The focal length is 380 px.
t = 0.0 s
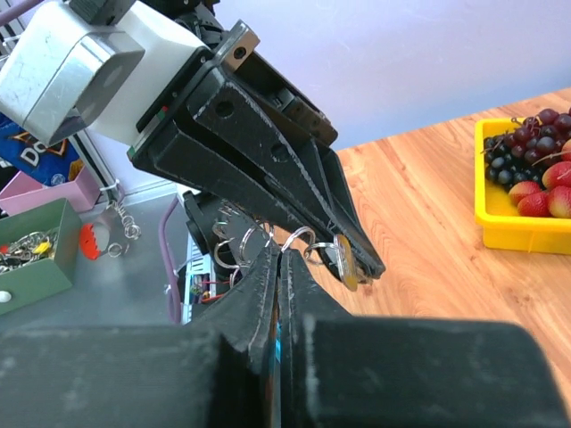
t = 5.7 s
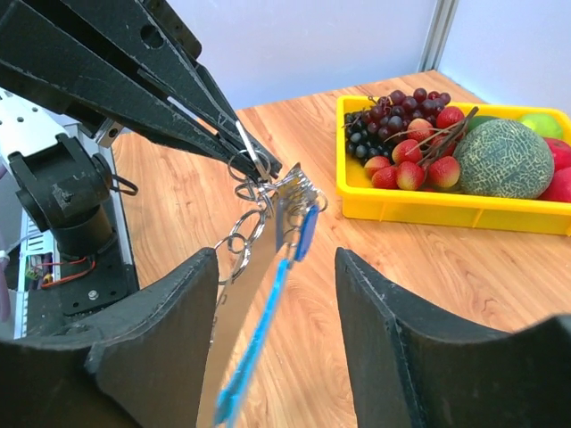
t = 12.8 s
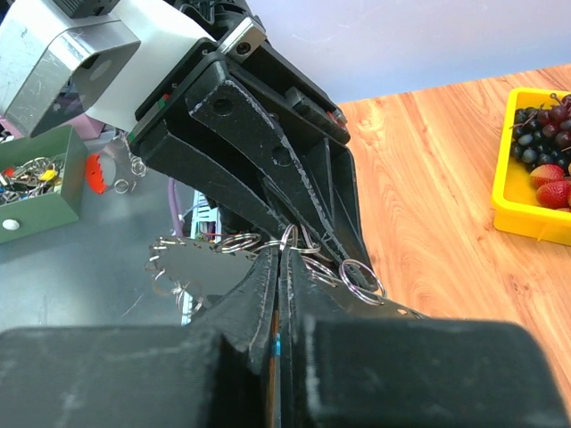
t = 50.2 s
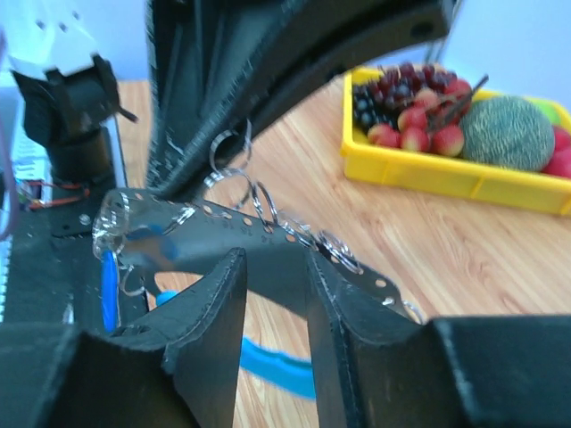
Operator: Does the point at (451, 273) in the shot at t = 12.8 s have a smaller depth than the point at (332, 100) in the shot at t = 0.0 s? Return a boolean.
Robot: true
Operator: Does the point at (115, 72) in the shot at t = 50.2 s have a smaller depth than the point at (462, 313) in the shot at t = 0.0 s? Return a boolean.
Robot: false
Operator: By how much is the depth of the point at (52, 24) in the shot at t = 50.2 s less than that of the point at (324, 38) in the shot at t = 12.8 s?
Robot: 35.2 cm
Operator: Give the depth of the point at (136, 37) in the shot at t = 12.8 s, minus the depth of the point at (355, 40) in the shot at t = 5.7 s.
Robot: -65.2 cm
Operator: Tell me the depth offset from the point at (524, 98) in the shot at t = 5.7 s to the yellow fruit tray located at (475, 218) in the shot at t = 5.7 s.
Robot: -21.6 cm
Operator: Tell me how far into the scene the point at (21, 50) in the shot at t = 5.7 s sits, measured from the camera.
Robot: 12.6 cm
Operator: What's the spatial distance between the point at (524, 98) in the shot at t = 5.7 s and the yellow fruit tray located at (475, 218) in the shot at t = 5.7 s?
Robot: 37.0 cm
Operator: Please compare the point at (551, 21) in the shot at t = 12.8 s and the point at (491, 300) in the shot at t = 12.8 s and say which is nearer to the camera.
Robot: the point at (491, 300) in the shot at t = 12.8 s
